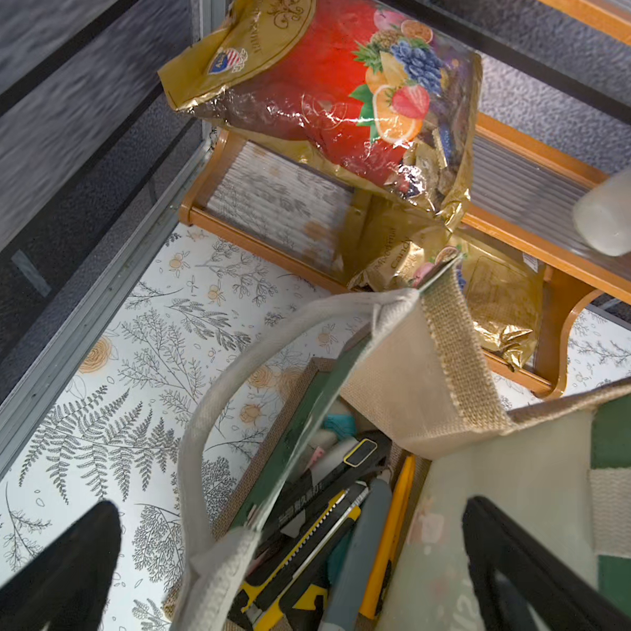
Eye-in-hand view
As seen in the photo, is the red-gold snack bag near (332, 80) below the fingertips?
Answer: no
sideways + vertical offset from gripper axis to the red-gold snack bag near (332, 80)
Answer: 3.4 centimeters to the right, 11.4 centimeters up
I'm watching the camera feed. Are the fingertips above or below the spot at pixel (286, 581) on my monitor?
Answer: above
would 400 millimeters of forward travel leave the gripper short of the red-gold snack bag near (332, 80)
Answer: no
